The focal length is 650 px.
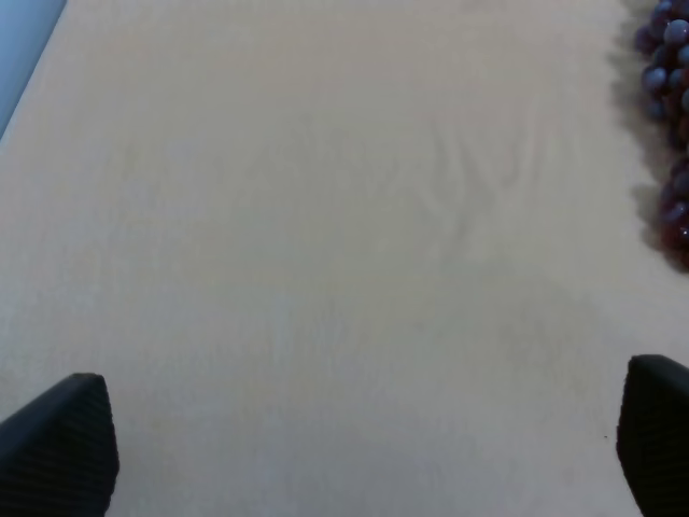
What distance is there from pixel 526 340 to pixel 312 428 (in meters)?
0.138

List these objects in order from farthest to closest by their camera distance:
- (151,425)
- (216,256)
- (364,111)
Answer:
(364,111) > (216,256) > (151,425)

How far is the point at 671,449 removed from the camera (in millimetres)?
104

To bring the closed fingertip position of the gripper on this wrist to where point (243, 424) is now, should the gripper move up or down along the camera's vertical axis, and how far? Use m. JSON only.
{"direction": "down", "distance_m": 0.064}

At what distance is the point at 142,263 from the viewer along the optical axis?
42.2 centimetres

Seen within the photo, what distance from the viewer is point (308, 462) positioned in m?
0.356

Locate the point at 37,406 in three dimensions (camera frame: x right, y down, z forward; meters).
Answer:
(-0.048, 0.023, 0.102)

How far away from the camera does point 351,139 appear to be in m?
0.481

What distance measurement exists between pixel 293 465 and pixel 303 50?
0.332 metres

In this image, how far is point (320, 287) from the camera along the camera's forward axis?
0.414 metres

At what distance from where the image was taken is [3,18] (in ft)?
1.651

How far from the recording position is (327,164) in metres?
0.469

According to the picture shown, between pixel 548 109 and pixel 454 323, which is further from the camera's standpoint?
pixel 548 109

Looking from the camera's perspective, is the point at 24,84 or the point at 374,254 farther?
the point at 24,84

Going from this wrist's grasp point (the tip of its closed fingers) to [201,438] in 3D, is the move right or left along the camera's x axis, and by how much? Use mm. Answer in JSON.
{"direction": "left", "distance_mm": 84}

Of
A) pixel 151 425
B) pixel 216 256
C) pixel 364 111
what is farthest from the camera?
pixel 364 111

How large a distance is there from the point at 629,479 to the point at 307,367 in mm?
278

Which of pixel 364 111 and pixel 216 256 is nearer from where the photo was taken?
pixel 216 256

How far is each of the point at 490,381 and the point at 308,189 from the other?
7.04 inches

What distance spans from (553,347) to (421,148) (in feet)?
0.565

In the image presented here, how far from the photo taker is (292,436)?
0.363 meters

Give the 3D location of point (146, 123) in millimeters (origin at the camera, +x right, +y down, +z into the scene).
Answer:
(-148, -101, 487)

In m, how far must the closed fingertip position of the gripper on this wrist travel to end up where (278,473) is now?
0.251

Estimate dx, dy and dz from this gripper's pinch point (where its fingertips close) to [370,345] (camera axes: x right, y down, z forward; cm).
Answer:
(1.0, 2.3, 27.3)

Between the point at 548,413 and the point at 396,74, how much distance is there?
0.284 metres

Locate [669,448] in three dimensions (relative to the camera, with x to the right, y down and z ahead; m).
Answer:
(0.050, 0.030, 0.104)

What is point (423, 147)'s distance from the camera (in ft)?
1.568
